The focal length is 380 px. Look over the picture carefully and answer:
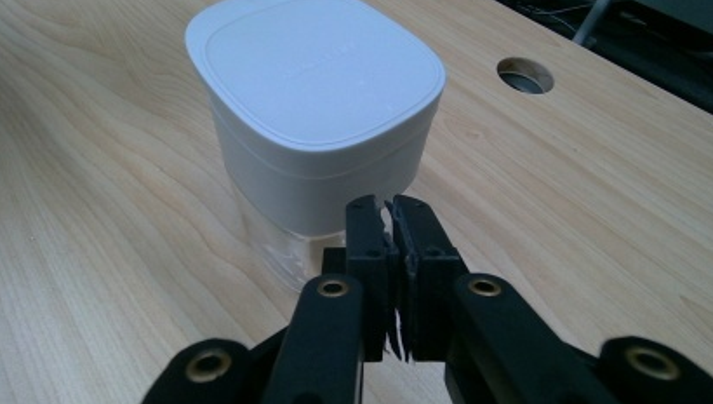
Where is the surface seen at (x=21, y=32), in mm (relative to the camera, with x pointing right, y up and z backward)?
(-265, 134, -293)

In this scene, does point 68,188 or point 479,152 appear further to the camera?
point 479,152

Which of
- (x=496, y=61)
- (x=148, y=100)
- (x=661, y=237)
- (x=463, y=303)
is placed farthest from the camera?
(x=496, y=61)

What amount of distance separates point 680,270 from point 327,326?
260 mm

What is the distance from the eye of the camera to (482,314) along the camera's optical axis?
61mm

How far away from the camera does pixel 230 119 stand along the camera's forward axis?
0.380ft

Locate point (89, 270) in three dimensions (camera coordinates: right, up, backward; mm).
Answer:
(-138, -36, -192)

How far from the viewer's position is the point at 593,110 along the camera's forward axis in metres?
0.303

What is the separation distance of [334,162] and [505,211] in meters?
0.162

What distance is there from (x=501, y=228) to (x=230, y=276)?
160mm

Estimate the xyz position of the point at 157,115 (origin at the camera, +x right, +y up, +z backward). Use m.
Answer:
(-0.137, 0.059, -0.256)

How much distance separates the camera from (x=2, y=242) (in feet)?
0.642

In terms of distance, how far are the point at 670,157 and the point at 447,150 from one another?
0.560 feet

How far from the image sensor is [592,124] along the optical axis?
0.294 metres

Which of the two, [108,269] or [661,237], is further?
[661,237]

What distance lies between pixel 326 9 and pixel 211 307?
147 millimetres

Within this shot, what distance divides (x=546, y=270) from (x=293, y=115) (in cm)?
18.0

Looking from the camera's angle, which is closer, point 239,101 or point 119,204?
point 239,101

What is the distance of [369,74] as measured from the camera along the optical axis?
0.410ft

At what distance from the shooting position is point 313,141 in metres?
0.107

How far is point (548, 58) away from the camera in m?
0.338

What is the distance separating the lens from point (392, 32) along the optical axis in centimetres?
13.9

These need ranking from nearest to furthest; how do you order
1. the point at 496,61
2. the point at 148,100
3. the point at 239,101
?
the point at 239,101
the point at 148,100
the point at 496,61
